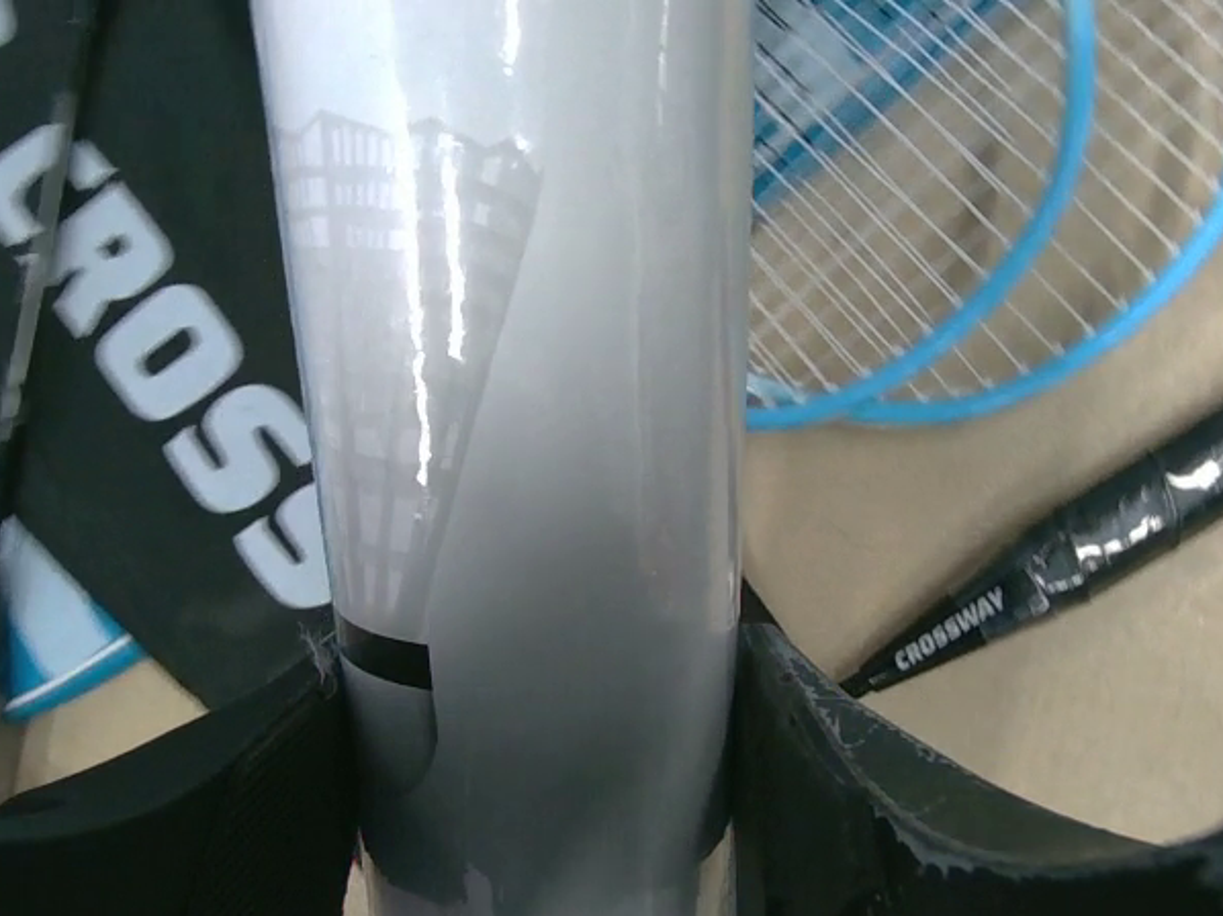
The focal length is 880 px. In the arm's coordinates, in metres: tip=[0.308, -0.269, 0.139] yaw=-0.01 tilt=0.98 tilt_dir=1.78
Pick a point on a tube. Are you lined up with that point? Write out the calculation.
Tube: pixel (514, 133)
Going straight down, the gripper lands at: (574, 647)
Gap right in the image ≈ 0.017 m (measured in the arm's xy plane; from this camera angle, the point appears left of the landing spot)
Gap up in the image ≈ 0.053 m
Image right, in the arm's axes = (cos(yaw), sin(yaw)) = (cos(-0.01), sin(-0.01)) = (1.000, -0.010)
Image up, in the arm's axes = (-sin(yaw), cos(yaw)) = (0.010, 1.000)
Move = gap right × image right + gap up × image up = 0.017 × (1.000, -0.010) + 0.053 × (0.010, 1.000) = (0.018, 0.053) m
Target = tip + move = (0.308, -0.269) + (0.018, 0.053) = (0.326, -0.216) m
Length of the move = √(0.018² + 0.053²) = 0.056 m
Lined up (within 0.02 m)? 0.056 ≥ 0.02, so no
